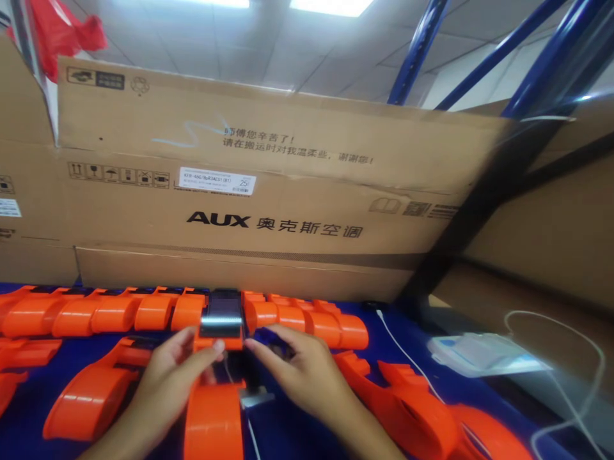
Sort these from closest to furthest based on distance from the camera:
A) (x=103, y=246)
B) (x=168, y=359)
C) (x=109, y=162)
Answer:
(x=168, y=359), (x=109, y=162), (x=103, y=246)

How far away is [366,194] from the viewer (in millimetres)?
484

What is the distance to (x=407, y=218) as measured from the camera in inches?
21.67

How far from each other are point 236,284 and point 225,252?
14.5 cm

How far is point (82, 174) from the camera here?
0.832 feet

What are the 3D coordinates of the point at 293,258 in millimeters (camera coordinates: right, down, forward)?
(-36, 91, 519)

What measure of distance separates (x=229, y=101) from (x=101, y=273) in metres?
0.559

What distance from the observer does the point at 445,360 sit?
0.502 metres

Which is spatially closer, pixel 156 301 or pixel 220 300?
pixel 156 301

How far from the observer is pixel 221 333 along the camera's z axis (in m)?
0.241

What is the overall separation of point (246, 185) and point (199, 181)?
3.56 inches

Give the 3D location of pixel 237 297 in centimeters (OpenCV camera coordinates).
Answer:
(-16.6, 21.8, 47.5)

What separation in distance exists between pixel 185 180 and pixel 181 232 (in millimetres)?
145

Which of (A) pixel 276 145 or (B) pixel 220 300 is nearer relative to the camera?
(A) pixel 276 145

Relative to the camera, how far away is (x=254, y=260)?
1.599 ft

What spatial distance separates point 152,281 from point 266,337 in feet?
1.145

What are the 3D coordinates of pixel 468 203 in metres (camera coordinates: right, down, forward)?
(0.319, -0.077, 0.583)

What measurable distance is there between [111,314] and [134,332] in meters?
0.061

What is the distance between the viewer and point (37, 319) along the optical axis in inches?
8.29

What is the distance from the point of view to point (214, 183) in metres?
0.355

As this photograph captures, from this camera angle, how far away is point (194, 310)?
1.091ft

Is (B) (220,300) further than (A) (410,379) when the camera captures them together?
Yes

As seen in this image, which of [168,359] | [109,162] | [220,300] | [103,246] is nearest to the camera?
[168,359]
